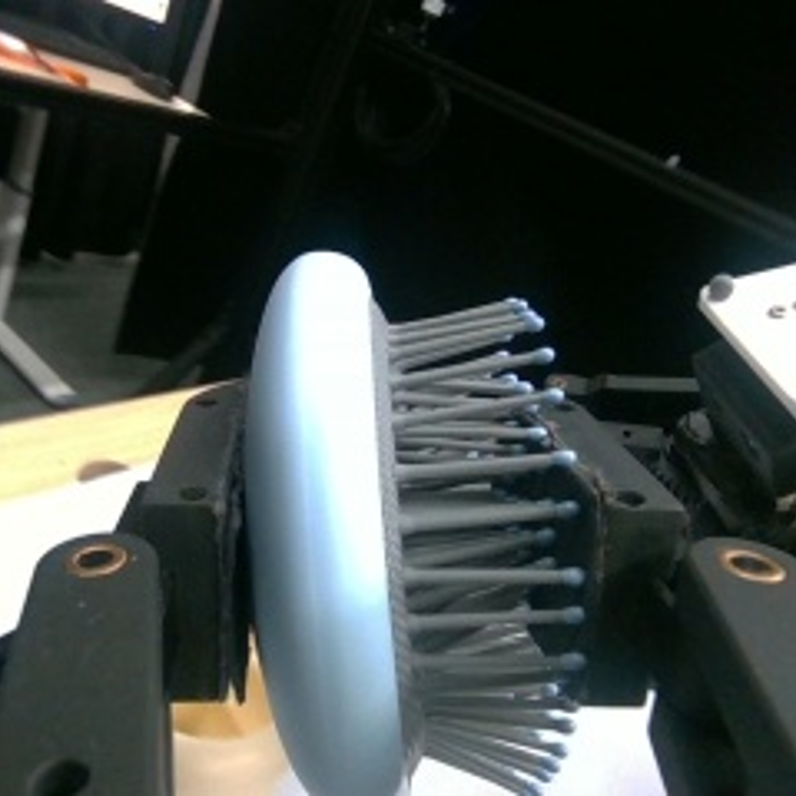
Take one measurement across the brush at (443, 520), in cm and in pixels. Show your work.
True size: about 3.8 cm
Endpoints: (250, 530), (571, 515)
Apparent size = sqrt((571 - 250)^2 + (530 - 515)^2) = 321 px
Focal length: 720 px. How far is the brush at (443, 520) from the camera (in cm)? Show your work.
Depth = focal length * true size / apparent size = 720 * 3.8 / 321 = 8.5 cm
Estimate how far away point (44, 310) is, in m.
2.019
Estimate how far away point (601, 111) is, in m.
1.220
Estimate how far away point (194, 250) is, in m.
1.693
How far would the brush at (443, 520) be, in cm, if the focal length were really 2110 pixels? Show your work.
Depth = focal length * true size / apparent size = 2110 * 3.8 / 321 = 25.0 cm
